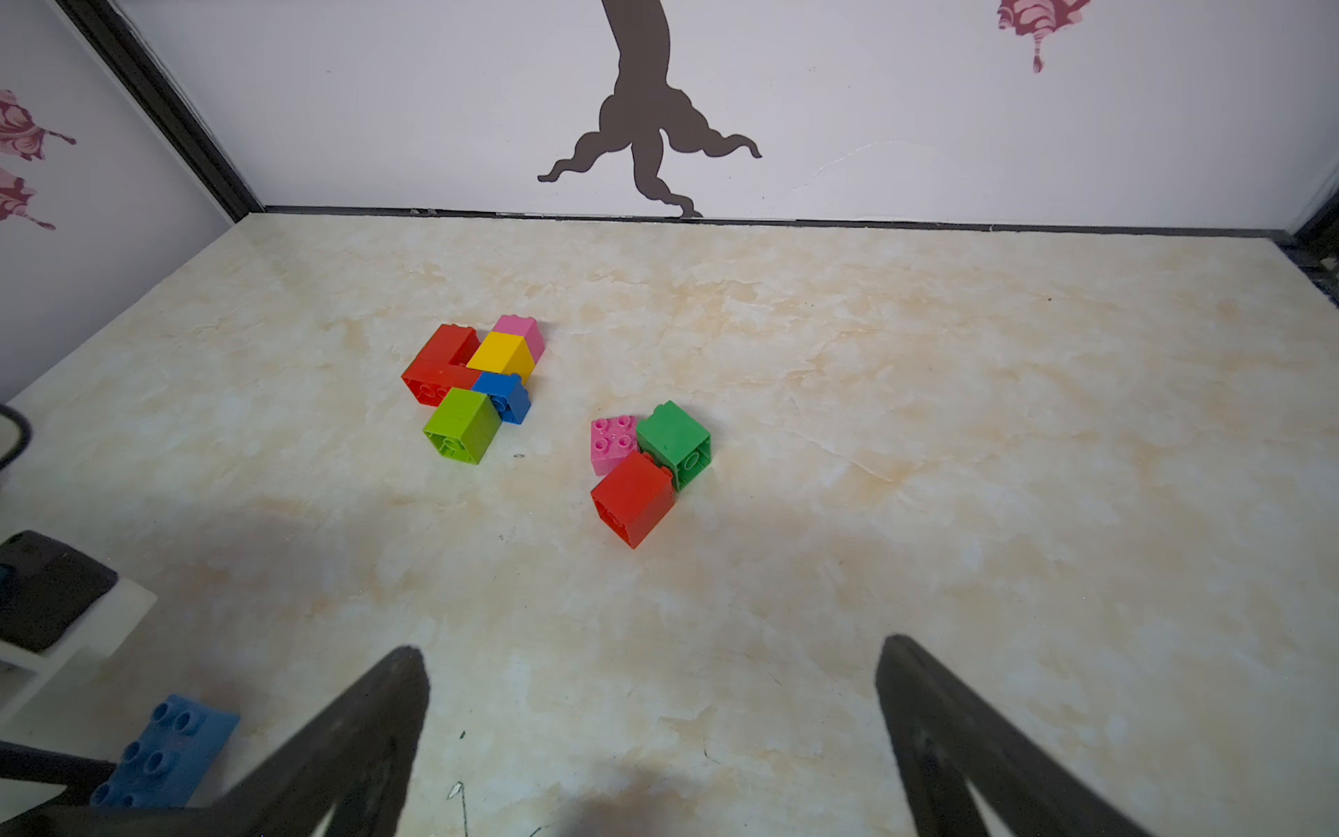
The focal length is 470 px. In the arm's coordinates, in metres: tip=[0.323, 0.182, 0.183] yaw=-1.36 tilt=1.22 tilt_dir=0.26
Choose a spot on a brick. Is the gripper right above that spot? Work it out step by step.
Brick: at (170, 754)
Spot straight below the gripper: (701, 783)
Error right in the picture ≈ -0.263 m
Error up in the picture ≈ 0.008 m
Picture right, in the arm's axes = (cos(yaw), sin(yaw)) = (cos(-1.36), sin(-1.36)) = (0.209, -0.978)
Picture up, in the arm's axes = (-sin(yaw), cos(yaw)) = (0.978, 0.209)
Move = error right × picture right + error up × picture up = -0.263 × (0.209, -0.978) + 0.008 × (0.978, 0.209) = (-0.047, 0.259) m
New position = tip + move = (0.323, 0.182) + (-0.047, 0.259) = (0.276, 0.441) m
Distance to move = √((-0.047)² + 0.259²) = 0.263 m
Lined up (within 0.02 m)? 0.263 ≥ 0.02, so no
